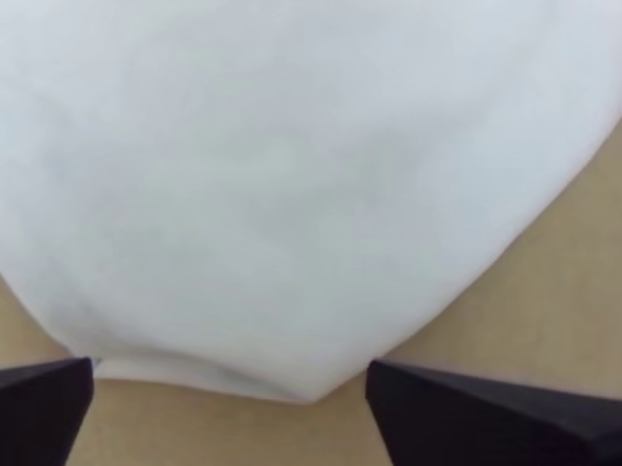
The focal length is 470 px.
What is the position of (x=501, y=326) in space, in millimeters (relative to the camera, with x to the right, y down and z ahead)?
(83, 38, 188)

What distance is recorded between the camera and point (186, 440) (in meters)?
0.157

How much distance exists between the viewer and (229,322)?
0.164 meters

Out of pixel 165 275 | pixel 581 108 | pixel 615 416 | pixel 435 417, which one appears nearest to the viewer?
pixel 615 416

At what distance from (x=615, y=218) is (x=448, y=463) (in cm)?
19.4

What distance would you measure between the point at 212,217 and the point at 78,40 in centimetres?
9.0

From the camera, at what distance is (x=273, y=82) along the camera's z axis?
173mm

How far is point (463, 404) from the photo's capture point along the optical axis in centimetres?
7.7

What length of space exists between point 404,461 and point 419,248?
0.099 m

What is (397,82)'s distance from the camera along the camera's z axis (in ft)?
0.607

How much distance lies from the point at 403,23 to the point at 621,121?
14.0 centimetres

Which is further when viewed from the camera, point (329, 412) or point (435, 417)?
point (329, 412)

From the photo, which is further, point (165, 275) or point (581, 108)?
point (581, 108)

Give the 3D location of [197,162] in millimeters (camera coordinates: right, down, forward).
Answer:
(-41, -26, 165)

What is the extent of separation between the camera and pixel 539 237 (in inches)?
7.71

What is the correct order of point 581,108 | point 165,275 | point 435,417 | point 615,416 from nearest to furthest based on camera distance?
point 615,416 → point 435,417 → point 165,275 → point 581,108

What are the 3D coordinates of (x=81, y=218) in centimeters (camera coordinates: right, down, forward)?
(-8.2, -0.6, 15.4)

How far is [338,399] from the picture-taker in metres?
0.171

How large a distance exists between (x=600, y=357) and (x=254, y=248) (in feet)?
0.602

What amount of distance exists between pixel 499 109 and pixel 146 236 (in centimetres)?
15.9

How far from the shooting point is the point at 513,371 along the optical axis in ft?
0.619

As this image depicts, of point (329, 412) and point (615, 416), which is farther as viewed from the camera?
point (329, 412)

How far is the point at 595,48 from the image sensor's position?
21.7cm
